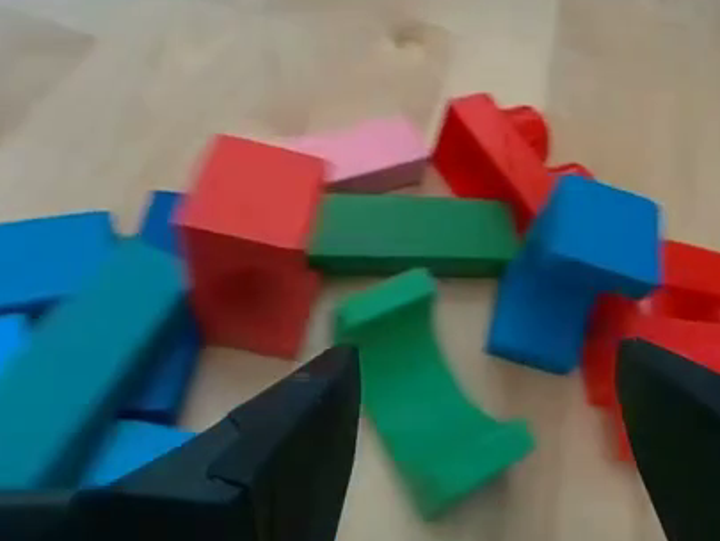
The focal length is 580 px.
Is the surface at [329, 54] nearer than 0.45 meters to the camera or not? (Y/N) Y
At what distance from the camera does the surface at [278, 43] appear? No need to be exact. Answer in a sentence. The depth at the surface at [278, 43] is 0.26 meters.
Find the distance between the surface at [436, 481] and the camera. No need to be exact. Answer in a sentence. Relative to the camera, the surface at [436, 481] sits at a depth of 0.14 meters.
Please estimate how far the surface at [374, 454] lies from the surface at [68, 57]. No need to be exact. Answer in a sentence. Taking depth into account, the surface at [374, 454] and the surface at [68, 57] are 0.19 meters apart.
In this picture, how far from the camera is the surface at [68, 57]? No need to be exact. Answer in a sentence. In this image, the depth of the surface at [68, 57] is roughly 0.24 meters.
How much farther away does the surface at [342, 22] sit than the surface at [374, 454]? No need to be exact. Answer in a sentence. The range offset of the surface at [342, 22] beyond the surface at [374, 454] is 0.11 meters.
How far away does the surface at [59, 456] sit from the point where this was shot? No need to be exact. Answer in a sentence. Measured from the camera, the surface at [59, 456] is 0.13 meters away.
